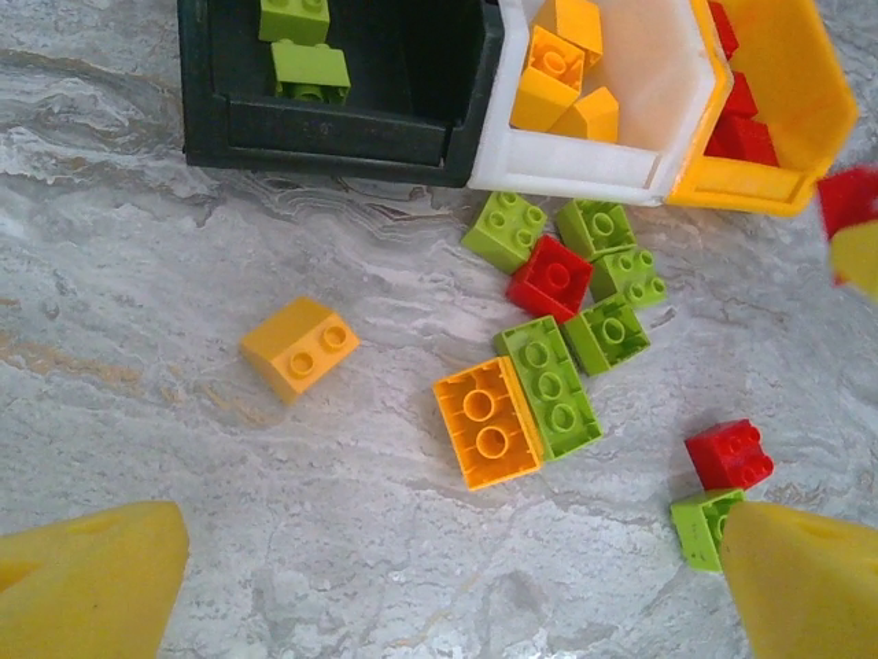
Given the orange-yellow lego @ (294, 349) and the green lego @ (605, 335), which one is closer to the end-effector's fingertips?
the orange-yellow lego

are my fingertips right of the green brick @ (556, 397)? (yes/no)
no

